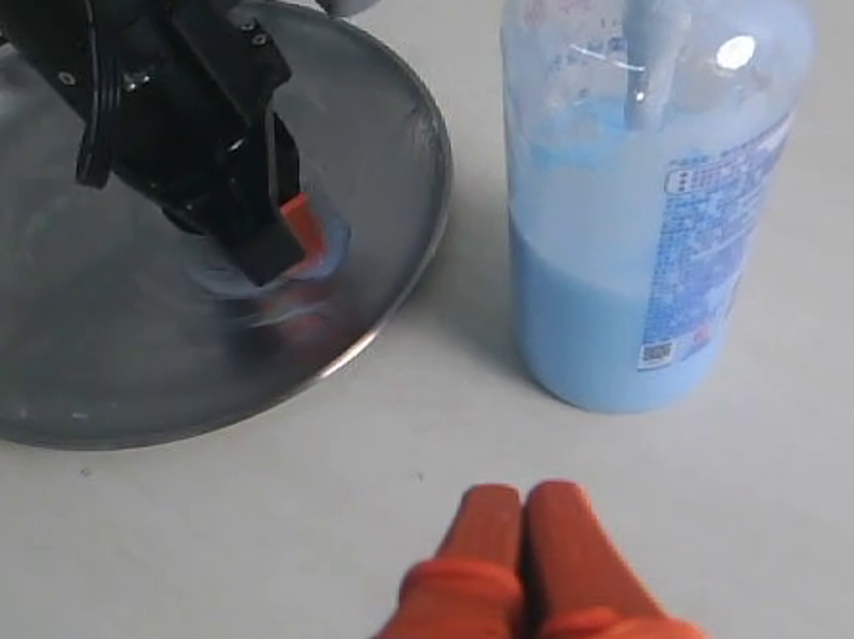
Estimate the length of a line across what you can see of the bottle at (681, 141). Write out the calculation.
True span ≈ 8.0 cm
Edges: (507, 141), (783, 141)
Span in pixels = 783 - 507 = 276 px
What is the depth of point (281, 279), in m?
0.403
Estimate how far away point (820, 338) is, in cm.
39.1
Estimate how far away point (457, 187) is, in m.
0.438
